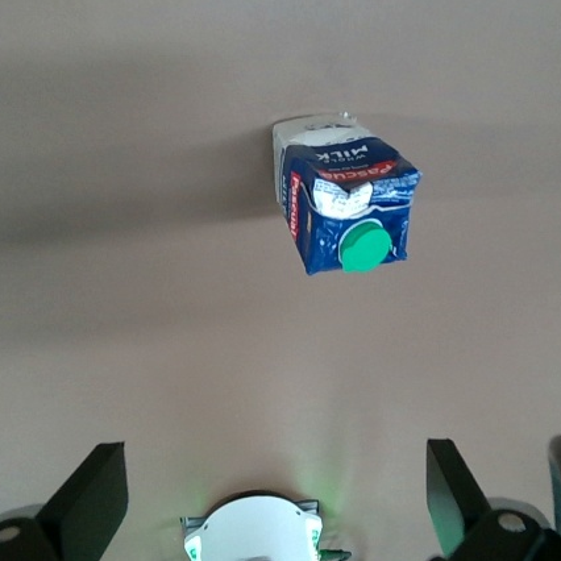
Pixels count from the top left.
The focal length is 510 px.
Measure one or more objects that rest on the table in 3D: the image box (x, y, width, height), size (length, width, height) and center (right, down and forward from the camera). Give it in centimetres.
blue milk carton: [273, 115, 147, 159]; [7.2, 6.6, 20.6]; [3.4, -8.2, 38.2] cm

